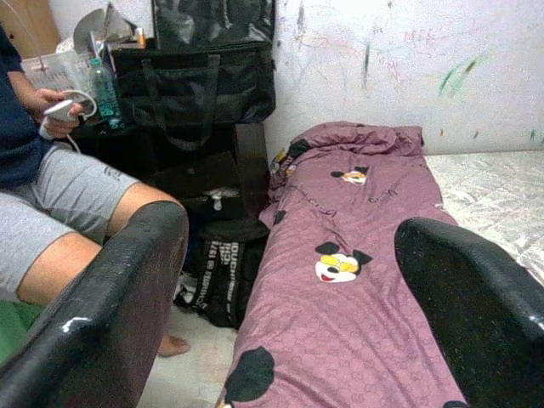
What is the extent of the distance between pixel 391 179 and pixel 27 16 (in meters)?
1.36

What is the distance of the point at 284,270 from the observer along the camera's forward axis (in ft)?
2.46

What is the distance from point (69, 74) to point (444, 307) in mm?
1397

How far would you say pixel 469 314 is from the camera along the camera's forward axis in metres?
0.07

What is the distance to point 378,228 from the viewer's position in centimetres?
84.0

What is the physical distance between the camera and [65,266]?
62.3cm

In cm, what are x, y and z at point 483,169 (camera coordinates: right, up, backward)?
(70.7, 11.4, -116.0)

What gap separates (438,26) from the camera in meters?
1.18

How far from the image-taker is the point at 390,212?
2.954 ft

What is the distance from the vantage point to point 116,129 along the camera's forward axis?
43.67 inches

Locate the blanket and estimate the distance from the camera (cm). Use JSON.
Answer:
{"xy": [340, 280], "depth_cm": 69.4}

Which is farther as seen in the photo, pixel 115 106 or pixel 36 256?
pixel 115 106

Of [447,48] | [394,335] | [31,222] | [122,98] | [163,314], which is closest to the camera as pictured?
[163,314]

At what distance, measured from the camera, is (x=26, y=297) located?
0.61 metres

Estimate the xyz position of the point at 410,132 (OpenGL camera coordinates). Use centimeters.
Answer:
(49.2, 25.5, -123.6)

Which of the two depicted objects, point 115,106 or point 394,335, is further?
point 115,106

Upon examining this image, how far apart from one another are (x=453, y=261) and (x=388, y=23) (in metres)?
1.34

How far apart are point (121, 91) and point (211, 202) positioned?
434 mm
